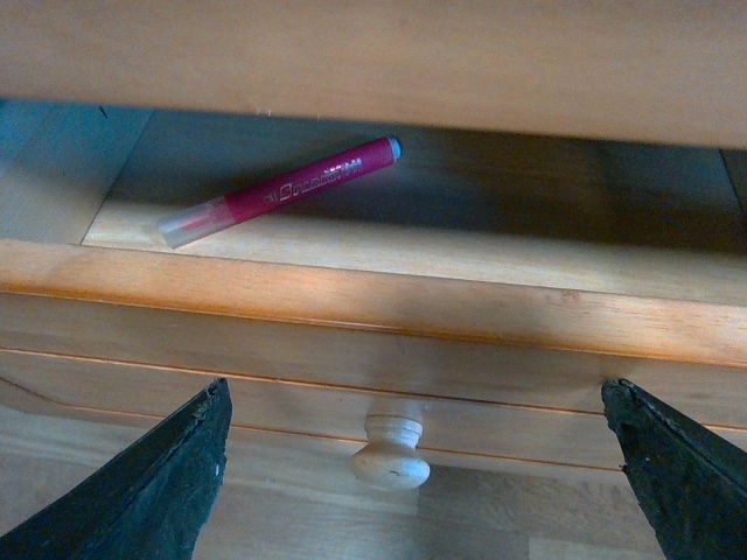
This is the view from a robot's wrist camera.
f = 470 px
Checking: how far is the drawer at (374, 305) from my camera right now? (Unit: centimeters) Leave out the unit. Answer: 8.9
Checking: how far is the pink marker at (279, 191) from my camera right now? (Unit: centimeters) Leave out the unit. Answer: 23.2
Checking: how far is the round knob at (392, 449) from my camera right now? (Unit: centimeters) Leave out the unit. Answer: 12.8
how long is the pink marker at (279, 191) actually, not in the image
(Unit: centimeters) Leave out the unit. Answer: 12.6
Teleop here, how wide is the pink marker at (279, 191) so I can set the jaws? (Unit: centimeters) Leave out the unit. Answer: 1.4
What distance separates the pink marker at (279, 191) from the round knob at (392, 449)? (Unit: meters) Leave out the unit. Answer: 0.149
